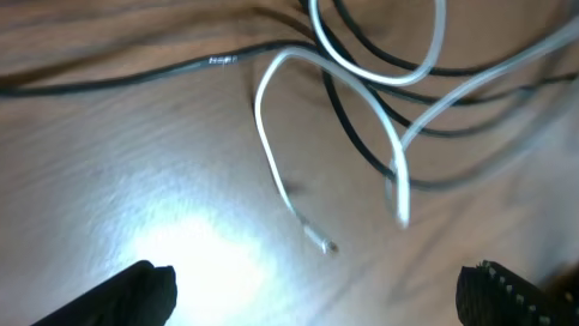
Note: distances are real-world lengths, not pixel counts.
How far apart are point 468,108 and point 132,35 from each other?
0.774 feet

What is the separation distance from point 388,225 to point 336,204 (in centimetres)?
5.4

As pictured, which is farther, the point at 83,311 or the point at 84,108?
the point at 84,108

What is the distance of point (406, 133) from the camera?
0.882 feet

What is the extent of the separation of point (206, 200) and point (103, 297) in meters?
0.144

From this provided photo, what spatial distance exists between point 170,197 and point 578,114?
37.9 centimetres

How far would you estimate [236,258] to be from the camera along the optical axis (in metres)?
0.240

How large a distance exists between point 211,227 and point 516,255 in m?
0.315

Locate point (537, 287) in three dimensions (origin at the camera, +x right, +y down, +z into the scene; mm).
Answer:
(274, 137, 414)

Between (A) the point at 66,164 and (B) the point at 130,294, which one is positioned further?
(A) the point at 66,164

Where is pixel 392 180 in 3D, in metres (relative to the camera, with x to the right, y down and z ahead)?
(0.074, 0.012, 0.276)

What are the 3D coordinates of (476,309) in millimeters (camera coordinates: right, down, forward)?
(47, 37, 96)

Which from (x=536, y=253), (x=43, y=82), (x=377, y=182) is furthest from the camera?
(x=536, y=253)

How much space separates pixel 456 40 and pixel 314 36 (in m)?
0.114

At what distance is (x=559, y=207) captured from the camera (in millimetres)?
388

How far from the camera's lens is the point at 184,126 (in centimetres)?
20.3

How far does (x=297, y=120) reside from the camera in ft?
0.755

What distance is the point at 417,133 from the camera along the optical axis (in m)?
0.273

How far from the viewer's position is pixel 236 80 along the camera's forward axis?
0.208 meters

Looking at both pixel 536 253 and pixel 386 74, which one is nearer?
pixel 386 74

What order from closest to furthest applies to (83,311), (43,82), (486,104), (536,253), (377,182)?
(83,311)
(43,82)
(377,182)
(486,104)
(536,253)

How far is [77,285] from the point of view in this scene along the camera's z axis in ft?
0.673

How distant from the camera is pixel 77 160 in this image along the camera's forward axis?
18.8 centimetres
